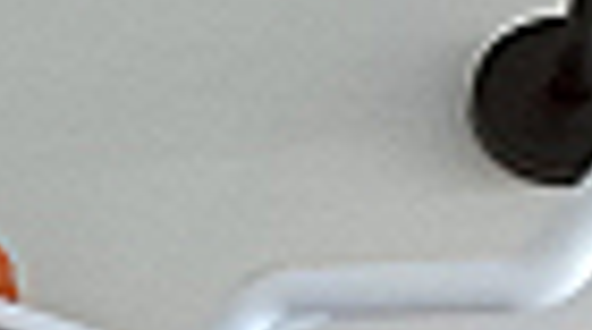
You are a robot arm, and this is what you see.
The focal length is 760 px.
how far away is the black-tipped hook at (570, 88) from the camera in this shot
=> The z-distance from the camera to the black-tipped hook at (570, 88) is 7.6 in.
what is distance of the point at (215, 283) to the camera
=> Seen from the camera, the point at (215, 283) lies at a depth of 8.0 in.
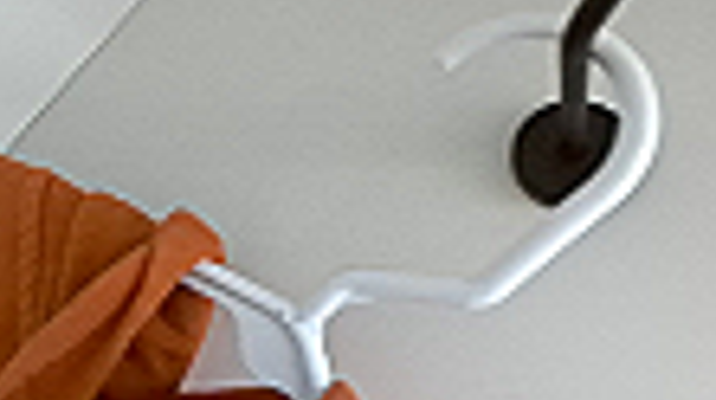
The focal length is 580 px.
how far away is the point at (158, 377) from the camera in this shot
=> The z-distance from the camera to the point at (158, 377) is 8.1 in.
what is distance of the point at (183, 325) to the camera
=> Seen from the camera, the point at (183, 325) lies at a depth of 8.1 in.
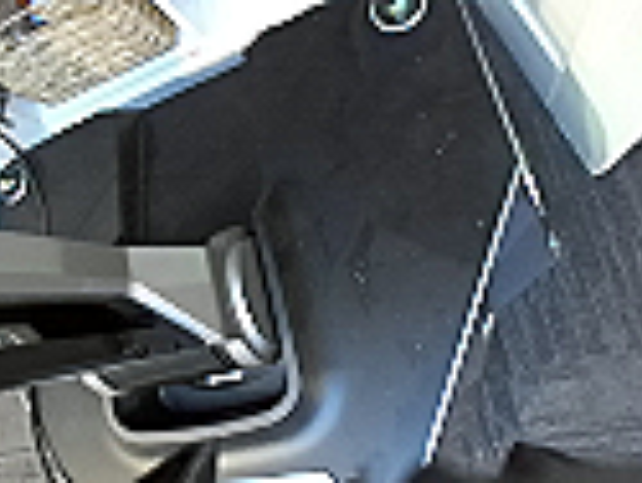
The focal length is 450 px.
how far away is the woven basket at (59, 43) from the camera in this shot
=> The z-distance from the camera to the woven basket at (59, 43) is 26.2 in.
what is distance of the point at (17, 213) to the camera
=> Seen from the camera, the point at (17, 213) lies at a depth of 22.6 in.
